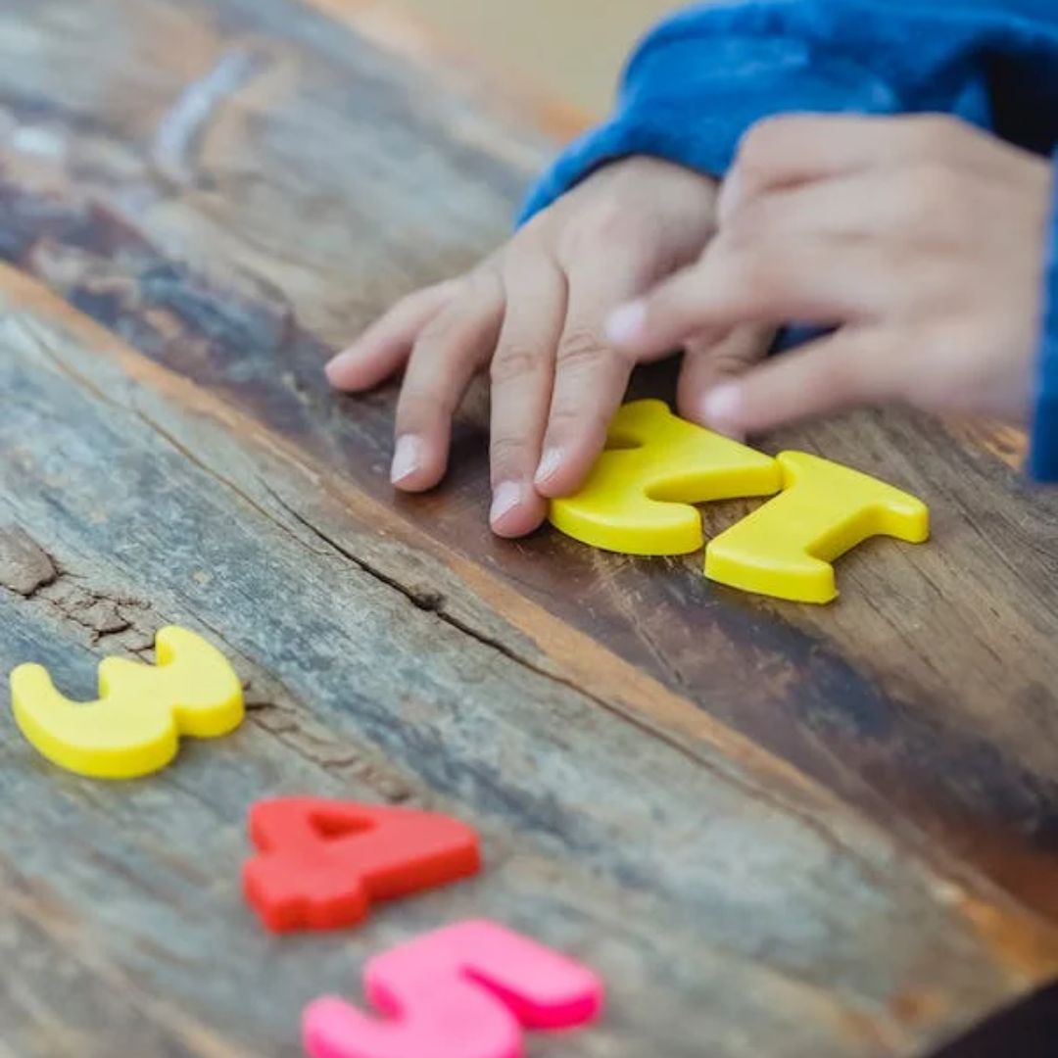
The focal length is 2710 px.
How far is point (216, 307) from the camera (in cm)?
56.7
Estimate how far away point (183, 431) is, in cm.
51.8
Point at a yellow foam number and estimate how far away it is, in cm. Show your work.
Pixel: (131, 708)
Edge pixels: (24, 733), (239, 685)
Apparent span = sqrt((239 - 24)**2 + (733 - 685)**2) = 220 px
Actual span ~ 3.5 cm
Depth = focal length * actual span / apparent span = 2710 * 3.5 / 220 = 43.1 cm
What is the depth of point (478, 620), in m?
0.46
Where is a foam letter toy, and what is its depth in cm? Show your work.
Pixel: (346, 859)
Edge pixels: (245, 872), (477, 844)
Apparent span = sqrt((477 - 245)**2 + (872 - 844)**2) = 234 px
Actual span ~ 3.5 cm
Depth = focal length * actual span / apparent span = 2710 * 3.5 / 234 = 40.5 cm
